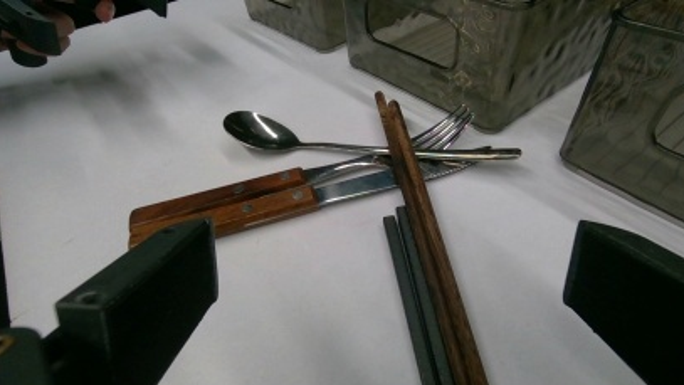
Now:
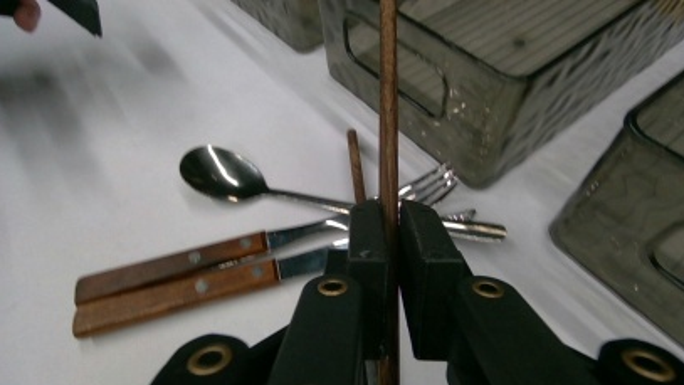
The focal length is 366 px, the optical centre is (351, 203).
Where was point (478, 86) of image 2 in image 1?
[485, 24]
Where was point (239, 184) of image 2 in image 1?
[277, 136]
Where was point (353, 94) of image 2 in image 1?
[372, 77]
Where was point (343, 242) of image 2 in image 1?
[375, 173]
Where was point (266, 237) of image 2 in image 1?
[303, 172]
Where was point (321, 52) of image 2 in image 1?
[342, 49]
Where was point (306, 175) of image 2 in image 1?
[335, 133]
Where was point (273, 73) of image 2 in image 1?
[299, 67]
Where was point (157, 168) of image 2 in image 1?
[199, 137]
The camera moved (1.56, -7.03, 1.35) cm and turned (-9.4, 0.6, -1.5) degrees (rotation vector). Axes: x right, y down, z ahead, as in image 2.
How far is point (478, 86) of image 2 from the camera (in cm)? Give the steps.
Same point in image 1: (485, 24)
Lens distortion: small
Corrected for the turn = (485, 24) rotated by (9.4, -0.6, 1.5) degrees = (500, -53)
Parallax in y = -53 - 86 = -139 px
Pixels from centre = -53 - 203 = -256 px
Depth = (focal length × move down - pixels from centre × move ahead) / parallax = (366 × (-7.03) - (-256) × 1.35) / (-139) = (-2572.98 - (-345.6)) / (-139) = -2227.38 / (-139) = 16.0 cm
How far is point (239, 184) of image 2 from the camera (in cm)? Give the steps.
Same point in image 1: (277, 136)
Lens distortion: small
Corrected for the turn = (277, 136) rotated by (9.4, -0.6, 1.5) degrees = (272, 69)
Parallax in y = 69 - 184 = -115 px
Pixels from centre = 69 - 203 = -134 px
Depth = (focal length × move down - pixels from centre × move ahead) / parallax = (366 × (-7.03) - (-134) × 1.35) / (-115) = (-2572.98 - (-180.9)) / (-115) = -2392.08 / (-115) = 20.8 cm
